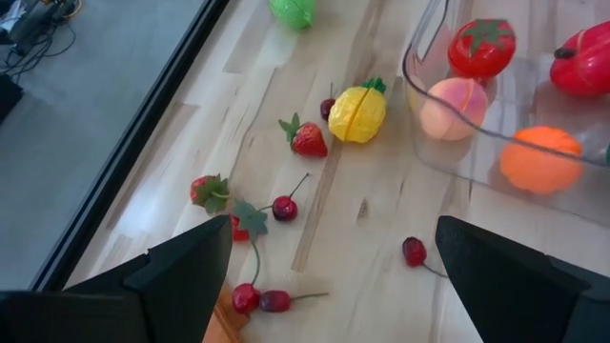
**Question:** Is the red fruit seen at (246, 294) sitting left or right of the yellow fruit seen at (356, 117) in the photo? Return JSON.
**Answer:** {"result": "left"}

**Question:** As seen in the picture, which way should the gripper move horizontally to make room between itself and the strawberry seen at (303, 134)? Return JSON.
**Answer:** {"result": "right"}

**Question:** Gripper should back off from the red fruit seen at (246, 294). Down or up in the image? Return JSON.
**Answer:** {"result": "up"}

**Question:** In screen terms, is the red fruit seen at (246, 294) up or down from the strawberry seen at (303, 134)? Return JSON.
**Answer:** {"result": "down"}

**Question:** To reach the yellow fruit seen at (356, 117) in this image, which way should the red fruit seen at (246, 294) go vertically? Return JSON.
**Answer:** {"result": "up"}

